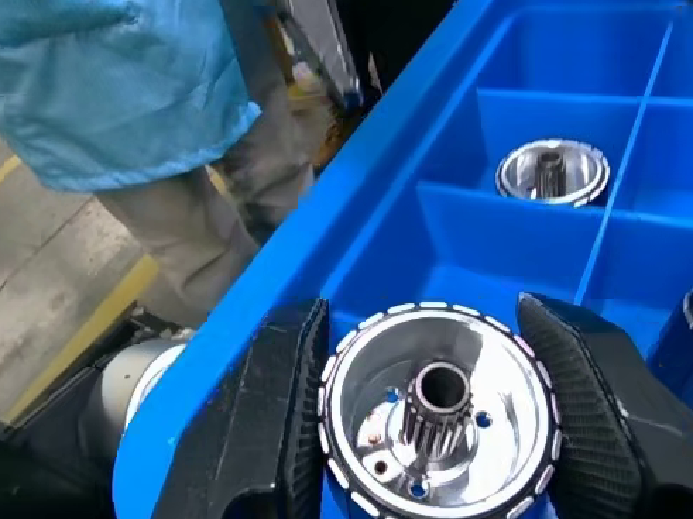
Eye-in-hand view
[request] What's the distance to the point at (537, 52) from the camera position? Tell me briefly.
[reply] Along the camera's viewing axis, the point at (537, 52) is 21.0 centimeters out.
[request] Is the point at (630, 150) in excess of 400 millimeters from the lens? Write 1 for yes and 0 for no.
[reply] 0
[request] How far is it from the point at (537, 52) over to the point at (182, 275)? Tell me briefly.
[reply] distance from the point at (537, 52) to the point at (182, 275) is roughly 71.8 centimeters
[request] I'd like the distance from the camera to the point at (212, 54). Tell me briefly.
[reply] The distance between the lens and the point at (212, 54) is 61.0 centimeters.
